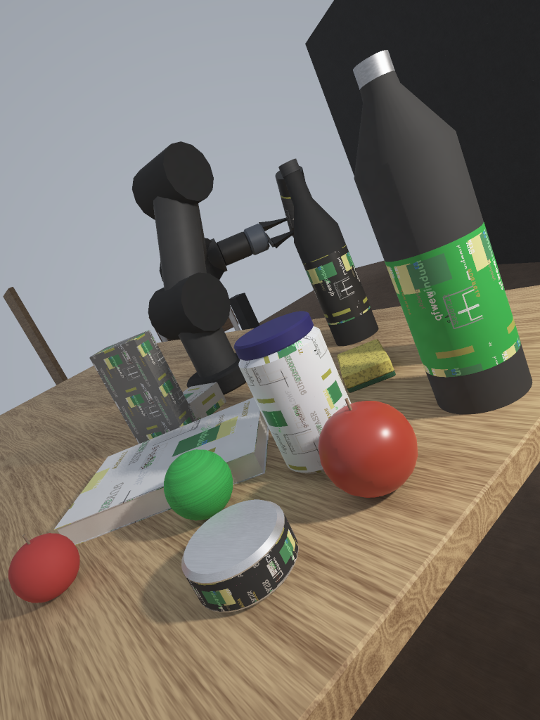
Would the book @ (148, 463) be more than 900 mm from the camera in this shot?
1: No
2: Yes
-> 1
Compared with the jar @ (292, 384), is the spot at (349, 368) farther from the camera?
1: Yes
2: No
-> 1
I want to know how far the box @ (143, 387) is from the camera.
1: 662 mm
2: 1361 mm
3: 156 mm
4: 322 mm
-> 1
